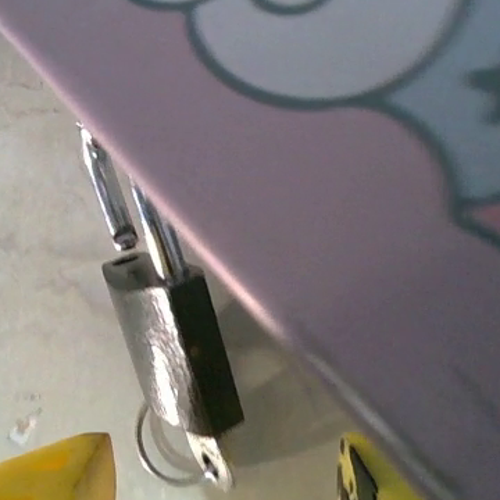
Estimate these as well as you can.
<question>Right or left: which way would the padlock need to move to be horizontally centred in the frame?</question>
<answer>right</answer>
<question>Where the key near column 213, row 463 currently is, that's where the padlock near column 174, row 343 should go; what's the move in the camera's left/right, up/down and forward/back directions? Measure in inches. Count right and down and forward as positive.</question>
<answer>0.3, 1.1, 0.5</answer>
